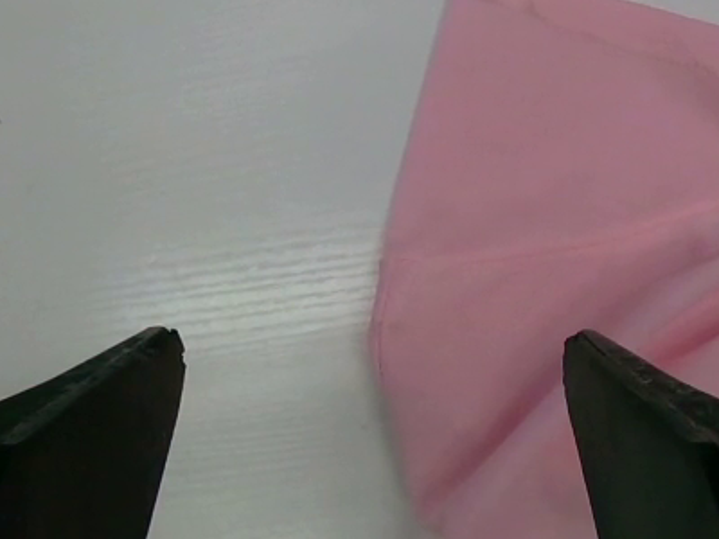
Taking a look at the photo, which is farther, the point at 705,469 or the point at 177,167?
the point at 177,167

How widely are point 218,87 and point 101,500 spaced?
0.21 meters

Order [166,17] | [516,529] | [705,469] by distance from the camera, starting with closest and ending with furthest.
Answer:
1. [705,469]
2. [516,529]
3. [166,17]

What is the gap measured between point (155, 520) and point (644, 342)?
206 mm

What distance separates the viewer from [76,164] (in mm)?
295

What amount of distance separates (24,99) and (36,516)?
9.81 inches

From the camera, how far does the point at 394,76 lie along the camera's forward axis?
0.940ft

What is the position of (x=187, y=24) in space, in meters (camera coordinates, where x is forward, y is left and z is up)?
(0.294, 0.071, 0.102)

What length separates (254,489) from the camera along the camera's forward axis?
283 mm

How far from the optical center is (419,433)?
0.913 ft

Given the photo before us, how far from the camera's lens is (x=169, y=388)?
0.474 feet

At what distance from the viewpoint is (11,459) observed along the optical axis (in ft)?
0.29

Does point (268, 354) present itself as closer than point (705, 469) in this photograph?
No

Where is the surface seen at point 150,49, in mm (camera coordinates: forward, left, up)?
(295, 86, 91)

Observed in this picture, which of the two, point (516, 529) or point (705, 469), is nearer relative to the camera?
point (705, 469)

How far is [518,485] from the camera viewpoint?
273 mm

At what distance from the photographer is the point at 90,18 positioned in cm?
29.8

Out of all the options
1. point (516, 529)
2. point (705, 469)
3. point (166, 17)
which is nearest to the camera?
point (705, 469)

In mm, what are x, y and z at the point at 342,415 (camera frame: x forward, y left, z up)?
(282, 7, -58)

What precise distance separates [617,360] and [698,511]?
0.126 feet

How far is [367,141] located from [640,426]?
0.669 feet

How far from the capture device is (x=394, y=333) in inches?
11.07

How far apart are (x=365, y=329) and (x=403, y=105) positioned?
9.2 cm
